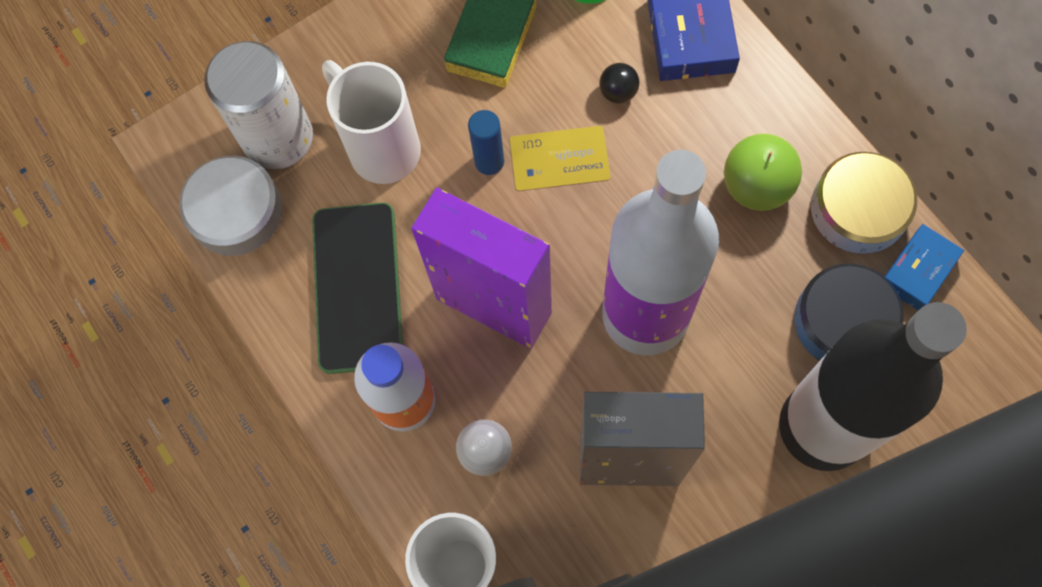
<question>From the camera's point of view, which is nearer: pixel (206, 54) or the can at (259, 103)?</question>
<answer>The can at (259, 103)</answer>
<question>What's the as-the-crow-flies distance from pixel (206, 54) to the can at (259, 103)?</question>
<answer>1042 mm</answer>
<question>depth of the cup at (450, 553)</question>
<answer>915 mm</answer>
